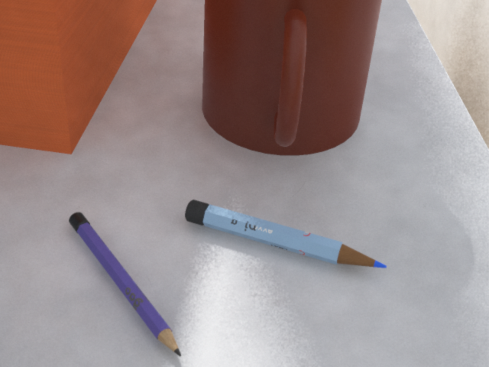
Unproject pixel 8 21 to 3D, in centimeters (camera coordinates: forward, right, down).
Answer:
(33.3, -10.7, -7.3)

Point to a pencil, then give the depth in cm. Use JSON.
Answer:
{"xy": [276, 235], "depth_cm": 32.5}

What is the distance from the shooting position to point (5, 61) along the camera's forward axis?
0.347 m

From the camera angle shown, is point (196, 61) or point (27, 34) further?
point (196, 61)

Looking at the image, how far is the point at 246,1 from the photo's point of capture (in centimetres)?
33.9

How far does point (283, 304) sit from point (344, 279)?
0.104 ft

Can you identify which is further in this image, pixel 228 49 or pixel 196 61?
pixel 196 61

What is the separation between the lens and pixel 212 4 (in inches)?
14.17

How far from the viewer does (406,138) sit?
15.90 inches

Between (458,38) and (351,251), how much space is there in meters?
0.894

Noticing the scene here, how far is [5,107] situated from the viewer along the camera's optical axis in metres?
0.363

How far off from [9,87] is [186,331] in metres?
0.152

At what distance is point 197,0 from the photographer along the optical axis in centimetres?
52.3

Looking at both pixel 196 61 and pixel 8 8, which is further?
pixel 196 61

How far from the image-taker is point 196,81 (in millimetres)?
438

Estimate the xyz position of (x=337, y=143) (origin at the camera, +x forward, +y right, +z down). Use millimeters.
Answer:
(393, 49, -21)

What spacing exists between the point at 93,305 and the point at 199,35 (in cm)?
23.7

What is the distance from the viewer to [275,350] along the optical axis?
287 mm
